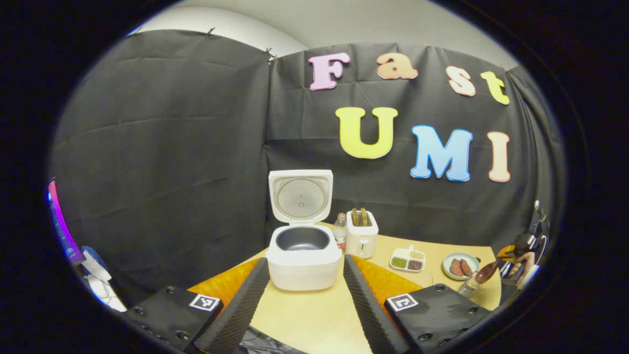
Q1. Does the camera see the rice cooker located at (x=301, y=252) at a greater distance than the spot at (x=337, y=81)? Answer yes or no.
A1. No

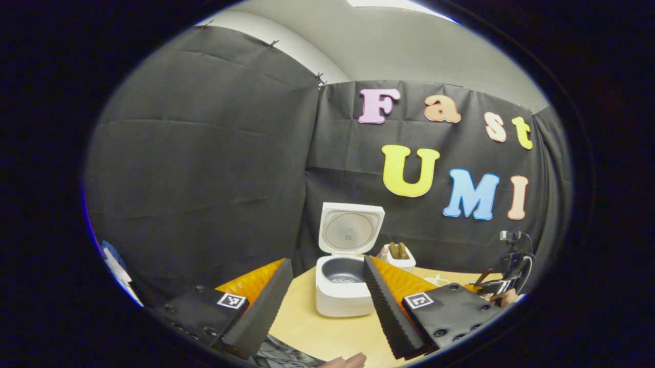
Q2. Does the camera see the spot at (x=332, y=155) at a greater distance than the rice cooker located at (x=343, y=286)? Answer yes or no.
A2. Yes

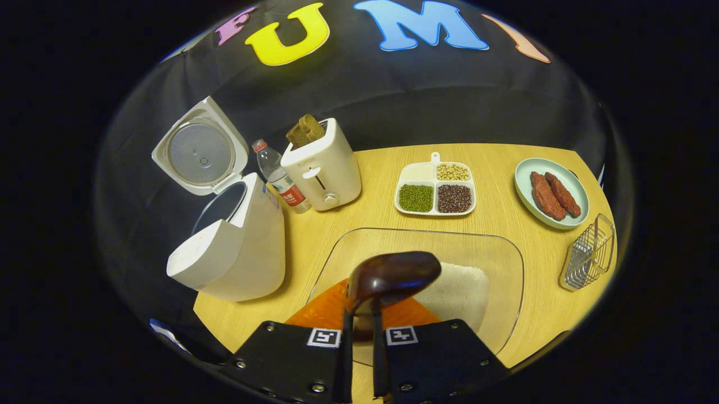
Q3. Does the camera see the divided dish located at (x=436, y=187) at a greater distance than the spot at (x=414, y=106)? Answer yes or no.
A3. No

